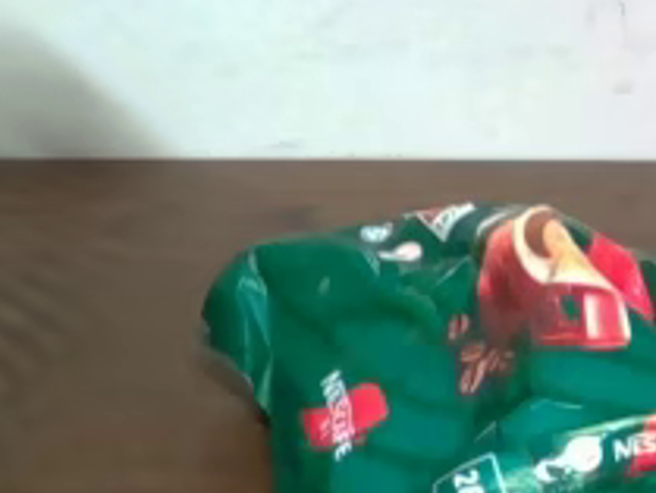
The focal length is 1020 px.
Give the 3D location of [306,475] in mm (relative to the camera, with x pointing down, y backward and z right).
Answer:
(72, -324, -7)

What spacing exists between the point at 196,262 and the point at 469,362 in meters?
0.232

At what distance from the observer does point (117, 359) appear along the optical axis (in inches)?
16.93

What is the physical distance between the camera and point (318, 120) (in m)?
0.633

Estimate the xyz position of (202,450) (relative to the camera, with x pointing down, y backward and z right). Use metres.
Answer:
(0.077, -0.384, -0.047)

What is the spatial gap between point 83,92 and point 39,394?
0.817 feet

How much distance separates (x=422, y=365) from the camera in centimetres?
32.3

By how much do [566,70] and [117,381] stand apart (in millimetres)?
352

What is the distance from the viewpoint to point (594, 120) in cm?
66.4

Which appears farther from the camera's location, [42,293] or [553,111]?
[553,111]

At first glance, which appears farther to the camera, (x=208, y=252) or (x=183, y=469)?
(x=208, y=252)

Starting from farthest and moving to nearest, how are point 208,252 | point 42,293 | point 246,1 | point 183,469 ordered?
point 246,1 → point 208,252 → point 42,293 → point 183,469

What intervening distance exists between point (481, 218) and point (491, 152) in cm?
31.9

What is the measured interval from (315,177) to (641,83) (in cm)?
19.6

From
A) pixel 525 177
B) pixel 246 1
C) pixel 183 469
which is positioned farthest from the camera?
pixel 525 177

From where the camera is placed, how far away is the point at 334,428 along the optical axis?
12.92 inches

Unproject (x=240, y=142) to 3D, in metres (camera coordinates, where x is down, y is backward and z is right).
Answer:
(-0.063, -0.631, -0.055)

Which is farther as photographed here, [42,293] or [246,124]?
[246,124]

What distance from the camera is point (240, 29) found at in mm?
597

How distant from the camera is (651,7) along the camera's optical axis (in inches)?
25.04

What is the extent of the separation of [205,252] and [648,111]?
0.295 meters

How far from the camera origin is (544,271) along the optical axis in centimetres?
30.2

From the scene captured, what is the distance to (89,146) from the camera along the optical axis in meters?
0.614
